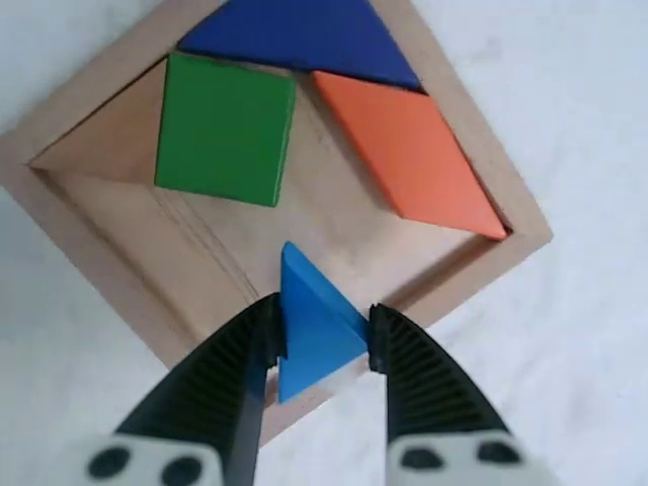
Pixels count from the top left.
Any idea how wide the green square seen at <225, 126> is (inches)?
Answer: Roughly 1.3 in.
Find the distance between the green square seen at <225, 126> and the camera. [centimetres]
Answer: 12.1 cm, roughly.
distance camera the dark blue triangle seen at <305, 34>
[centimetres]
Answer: I'd estimate 12.0 cm.
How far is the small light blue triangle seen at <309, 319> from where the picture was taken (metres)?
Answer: Looks like 0.122 m.
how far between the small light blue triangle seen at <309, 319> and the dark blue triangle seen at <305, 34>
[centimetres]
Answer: I'd say 7.5 cm.
